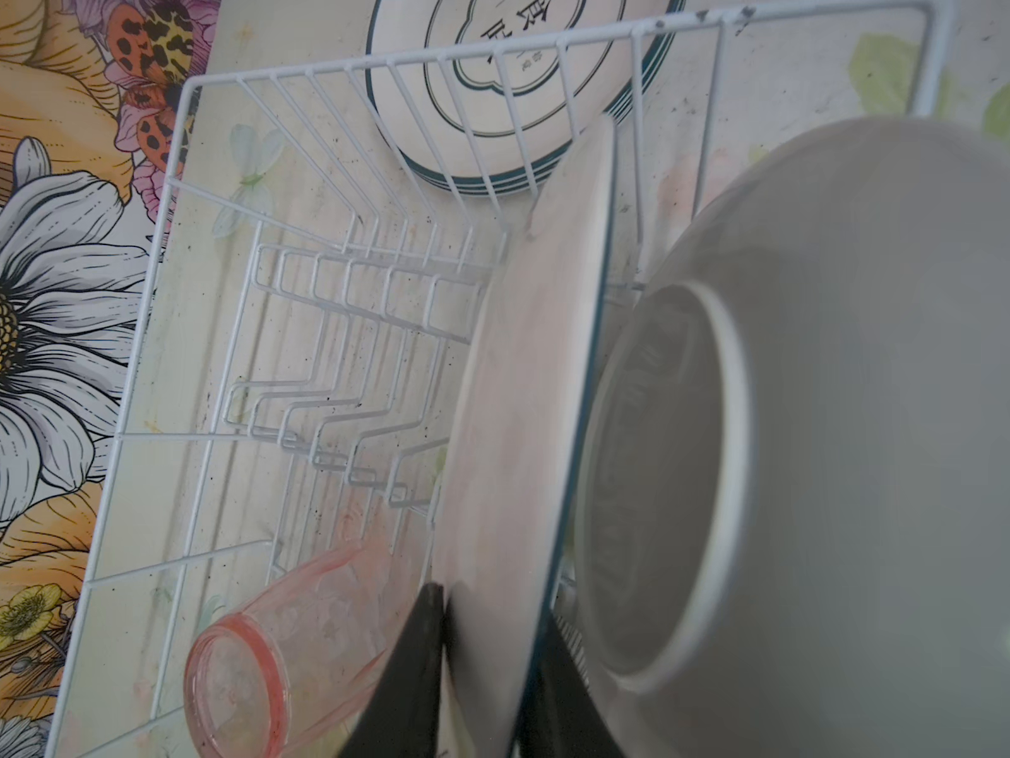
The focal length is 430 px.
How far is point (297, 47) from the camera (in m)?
0.379
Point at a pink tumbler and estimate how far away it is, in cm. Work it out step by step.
Pixel: (283, 667)
Endpoints: (256, 597), (338, 722)
Apparent size = √((338 - 256)² + (722 - 597)²) = 149 px
Actual size ≈ 6.8 cm
Distance from the camera = focal length × actual size / apparent size = 430 × 6.8 / 149 = 19.6 cm
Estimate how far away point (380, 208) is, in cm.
32.3
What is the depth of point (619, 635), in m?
0.112
